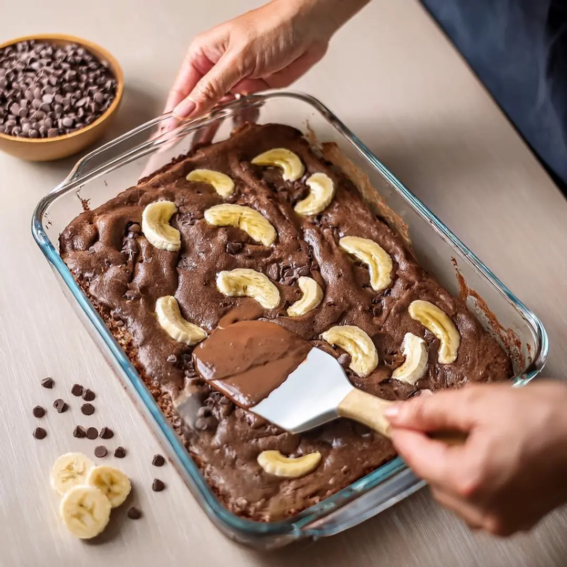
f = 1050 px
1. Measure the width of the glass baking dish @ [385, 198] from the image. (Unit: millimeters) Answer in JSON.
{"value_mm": 286}
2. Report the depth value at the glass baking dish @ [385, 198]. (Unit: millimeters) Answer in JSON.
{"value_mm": 885}
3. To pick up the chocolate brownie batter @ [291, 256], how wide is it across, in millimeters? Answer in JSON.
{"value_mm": 227}
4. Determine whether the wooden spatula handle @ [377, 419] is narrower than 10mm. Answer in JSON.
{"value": false}
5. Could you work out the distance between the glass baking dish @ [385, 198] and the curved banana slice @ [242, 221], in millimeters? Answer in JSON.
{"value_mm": 124}
